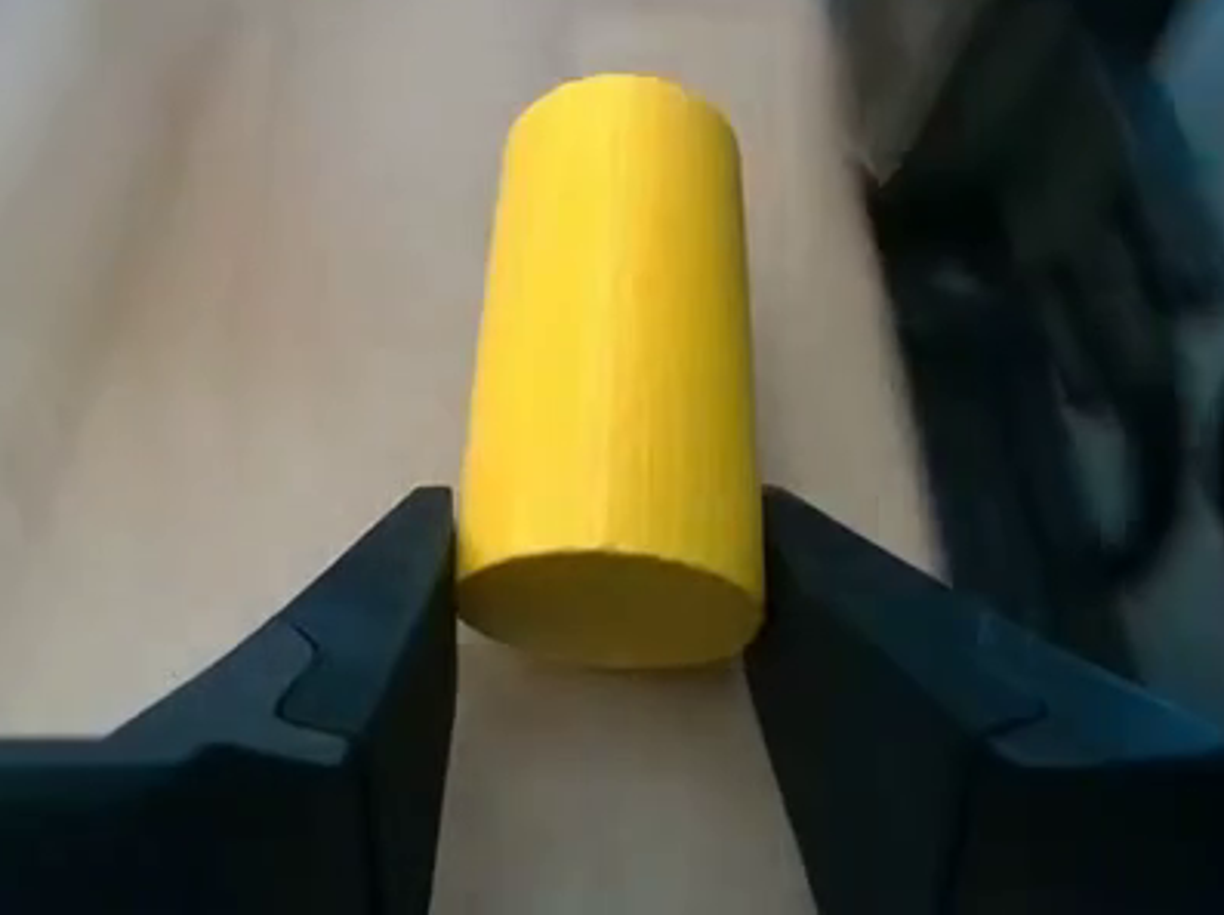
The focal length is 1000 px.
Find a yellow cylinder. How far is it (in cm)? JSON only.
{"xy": [612, 361], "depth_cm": 8.9}
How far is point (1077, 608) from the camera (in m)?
0.12
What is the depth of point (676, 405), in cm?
8.8
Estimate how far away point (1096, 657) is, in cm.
11.2
